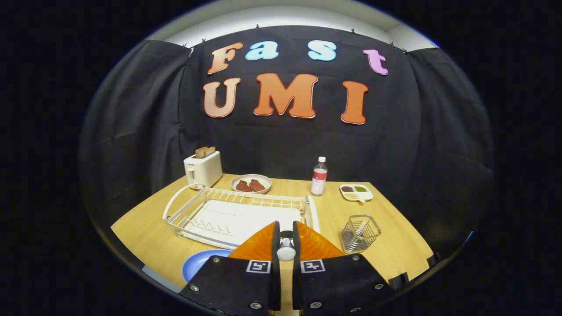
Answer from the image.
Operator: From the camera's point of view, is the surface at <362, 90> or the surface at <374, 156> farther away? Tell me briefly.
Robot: Looks like the surface at <374, 156>.
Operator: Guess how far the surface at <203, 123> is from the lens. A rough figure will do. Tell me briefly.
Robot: Its depth is about 78 centimeters.
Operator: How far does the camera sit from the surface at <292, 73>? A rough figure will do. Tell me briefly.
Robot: Around 65 centimeters.
